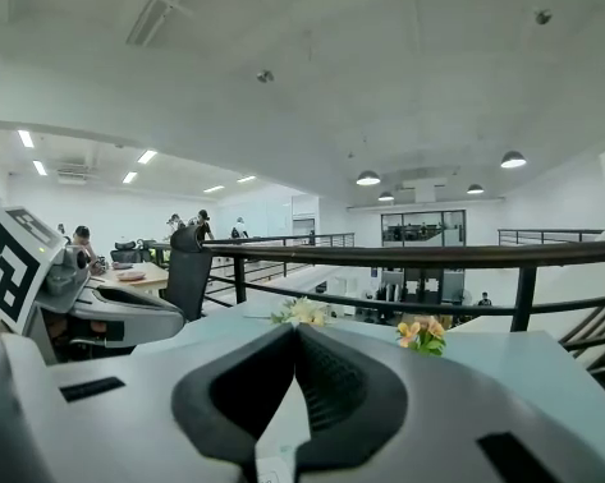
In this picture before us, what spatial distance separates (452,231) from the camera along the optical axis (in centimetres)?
542.3

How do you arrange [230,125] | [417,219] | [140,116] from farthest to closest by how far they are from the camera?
[417,219] > [230,125] > [140,116]

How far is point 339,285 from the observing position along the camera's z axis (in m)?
6.785

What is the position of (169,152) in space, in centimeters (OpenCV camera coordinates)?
(-174.8, -115.1, 208.0)

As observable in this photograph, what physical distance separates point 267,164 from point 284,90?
4.418 feet

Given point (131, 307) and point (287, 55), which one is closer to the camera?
point (131, 307)

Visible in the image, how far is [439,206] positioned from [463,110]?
135.97 inches

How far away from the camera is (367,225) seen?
22.202 feet

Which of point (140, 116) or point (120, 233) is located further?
point (120, 233)

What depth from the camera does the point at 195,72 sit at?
187.3 centimetres

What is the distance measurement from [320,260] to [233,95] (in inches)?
120.36

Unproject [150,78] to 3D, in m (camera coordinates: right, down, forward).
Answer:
(-1.837, -1.940, 1.489)

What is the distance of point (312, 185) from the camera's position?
4.695 meters

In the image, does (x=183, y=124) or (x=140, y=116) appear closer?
(x=140, y=116)

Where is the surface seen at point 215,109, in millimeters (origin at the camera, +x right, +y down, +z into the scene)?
(-1268, -1916, 2306)

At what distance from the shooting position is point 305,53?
1974mm

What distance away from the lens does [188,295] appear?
1.075 meters

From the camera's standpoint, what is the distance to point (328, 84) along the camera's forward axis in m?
2.585

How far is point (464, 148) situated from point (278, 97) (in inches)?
183.03

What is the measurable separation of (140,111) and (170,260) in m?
1.897

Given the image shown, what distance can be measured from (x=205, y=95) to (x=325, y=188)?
12.162ft

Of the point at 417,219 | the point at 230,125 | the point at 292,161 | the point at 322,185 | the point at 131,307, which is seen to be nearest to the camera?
the point at 131,307

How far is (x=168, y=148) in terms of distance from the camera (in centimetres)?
199.6
